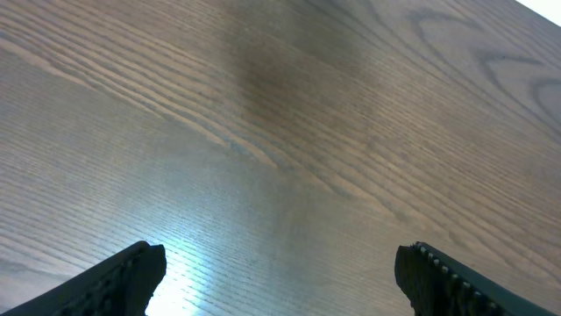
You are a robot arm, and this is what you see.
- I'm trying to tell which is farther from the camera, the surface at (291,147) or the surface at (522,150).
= surface at (522,150)
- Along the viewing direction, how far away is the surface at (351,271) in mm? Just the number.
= 342
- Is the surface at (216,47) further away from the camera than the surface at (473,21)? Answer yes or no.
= no
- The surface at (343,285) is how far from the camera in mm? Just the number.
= 340
